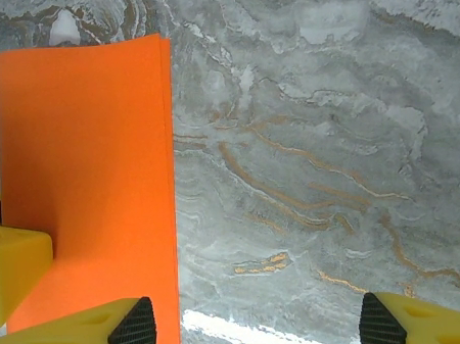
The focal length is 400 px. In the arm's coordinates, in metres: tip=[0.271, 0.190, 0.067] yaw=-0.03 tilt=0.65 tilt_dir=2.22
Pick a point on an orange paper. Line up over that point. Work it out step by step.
Orange paper: at (84, 112)
Spot straight below the gripper: (321, 268)
Offset right in the picture ≈ -0.107 m
Offset up in the picture ≈ 0.065 m
Picture right, in the arm's axes = (cos(yaw), sin(yaw)) = (cos(-0.03), sin(-0.03)) = (1.000, -0.030)
Picture up, in the arm's axes = (-sin(yaw), cos(yaw)) = (0.030, 1.000)
Move = offset right · picture right + offset up · picture up = -0.107 · (1.000, -0.030) + 0.065 · (0.030, 1.000) = (-0.105, 0.068) m
Target = tip + move = (0.271, 0.190) + (-0.105, 0.068) = (0.166, 0.258) m
Distance to move = √((-0.105)² + 0.068²) = 0.125 m
Already lined up (within 0.02 m)? 0.125 ≥ 0.02, so no
